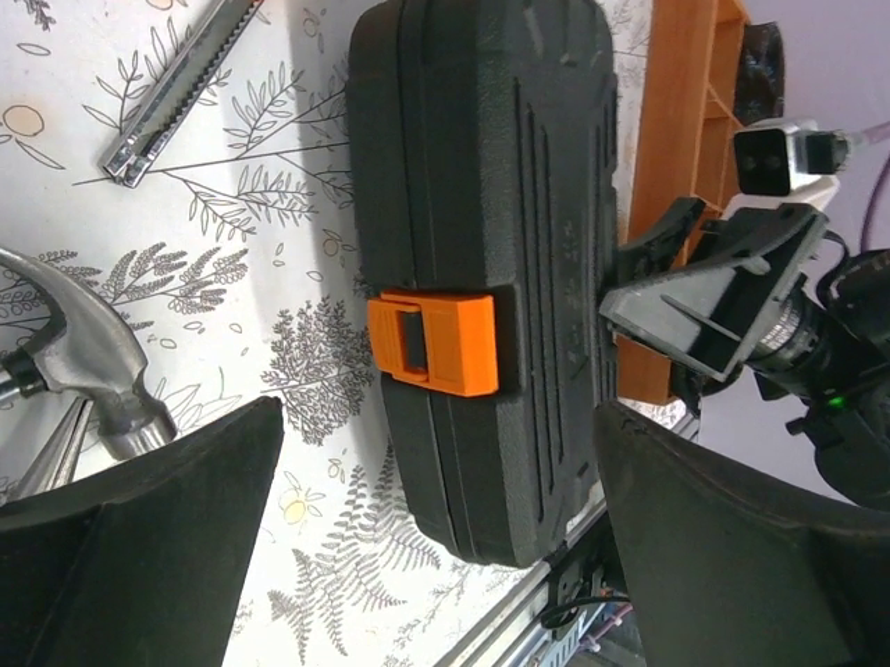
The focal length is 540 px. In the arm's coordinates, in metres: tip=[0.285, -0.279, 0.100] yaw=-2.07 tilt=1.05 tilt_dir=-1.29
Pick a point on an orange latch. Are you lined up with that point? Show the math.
Orange latch: pixel (434, 343)
Where the gripper would land if it went straight down: (250, 356)
Offset right in the image ≈ 0.038 m
Offset up in the image ≈ 0.007 m
Image right, in the arm's axes = (cos(yaw), sin(yaw)) = (cos(-2.07), sin(-2.07)) = (-0.479, -0.878)
Image up, in the arm's axes = (-sin(yaw), cos(yaw)) = (0.878, -0.479)
Move = offset right × image right + offset up × image up = 0.038 × (-0.479, -0.878) + 0.007 × (0.878, -0.479) = (-0.012, -0.037) m
Target = tip + move = (0.285, -0.279) + (-0.012, -0.037) = (0.273, -0.316) m
Length of the move = √((-0.012)² + (-0.037)²) = 0.039 m
Lined up (within 0.02 m)? 0.039 ≥ 0.02, so no
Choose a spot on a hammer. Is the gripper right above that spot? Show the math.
Hammer: pixel (85, 353)
Where the gripper would land if it went straight down: (250, 356)
Offset right in the image ≈ -0.058 m
Offset up in the image ≈ 0.015 m
Image right, in the arm's axes = (cos(yaw), sin(yaw)) = (cos(-2.07), sin(-2.07)) = (-0.479, -0.878)
Image up, in the arm's axes = (-sin(yaw), cos(yaw)) = (0.878, -0.479)
Move = offset right × image right + offset up × image up = -0.058 × (-0.479, -0.878) + 0.015 × (0.878, -0.479) = (0.041, 0.044) m
Target = tip + move = (0.285, -0.279) + (0.041, 0.044) = (0.326, -0.235) m
Length of the move = √(0.041² + 0.044²) = 0.060 m
Lined up (within 0.02 m)? 0.060 ≥ 0.02, so no
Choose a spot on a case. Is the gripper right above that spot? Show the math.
Case: pixel (480, 100)
Where the gripper would land if it went straight down: (250, 356)
Offset right in the image ≈ 0.040 m
Offset up in the image ≈ 0.088 m
Image right, in the arm's axes = (cos(yaw), sin(yaw)) = (cos(-2.07), sin(-2.07)) = (-0.479, -0.878)
Image up, in the arm's axes = (-sin(yaw), cos(yaw)) = (0.878, -0.479)
Move = offset right × image right + offset up × image up = 0.040 × (-0.479, -0.878) + 0.088 × (0.878, -0.479) = (0.058, -0.077) m
Target = tip + move = (0.285, -0.279) + (0.058, -0.077) = (0.343, -0.356) m
Length of the move = √(0.058² + (-0.077)²) = 0.096 m
Lined up (within 0.02 m)? 0.096 ≥ 0.02, so no
